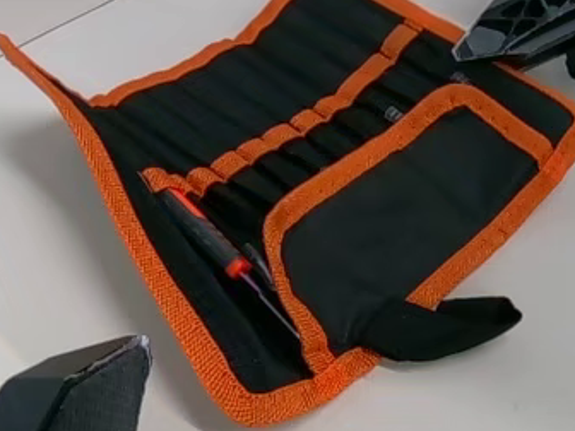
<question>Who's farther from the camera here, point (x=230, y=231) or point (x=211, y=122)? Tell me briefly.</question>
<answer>Between point (x=211, y=122) and point (x=230, y=231), the one that lies farther from the camera is point (x=211, y=122).</answer>
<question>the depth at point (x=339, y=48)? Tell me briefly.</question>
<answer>The range from the camera to point (x=339, y=48) is 0.328 metres.</answer>
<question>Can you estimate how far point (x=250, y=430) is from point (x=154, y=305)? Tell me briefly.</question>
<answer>Between point (x=154, y=305) and point (x=250, y=430), the distance is 0.057 metres.</answer>
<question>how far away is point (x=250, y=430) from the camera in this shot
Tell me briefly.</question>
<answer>From the viewpoint of this photo, point (x=250, y=430) is 0.201 metres away.</answer>
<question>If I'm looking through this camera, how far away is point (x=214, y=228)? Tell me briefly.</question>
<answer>The distance between the lens and point (x=214, y=228) is 0.237 metres.</answer>
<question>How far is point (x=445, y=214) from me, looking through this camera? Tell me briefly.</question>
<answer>The distance from the camera to point (x=445, y=214) is 0.262 metres.</answer>
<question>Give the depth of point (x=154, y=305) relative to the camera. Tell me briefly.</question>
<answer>Seen from the camera, point (x=154, y=305) lies at a depth of 0.231 metres.</answer>
